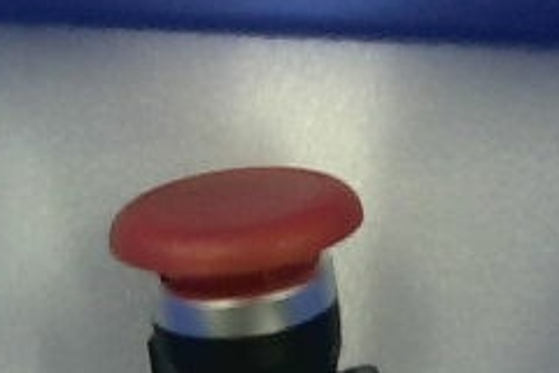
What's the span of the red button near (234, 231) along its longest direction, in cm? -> Measured end to end, the red button near (234, 231) is approximately 3.9 cm.
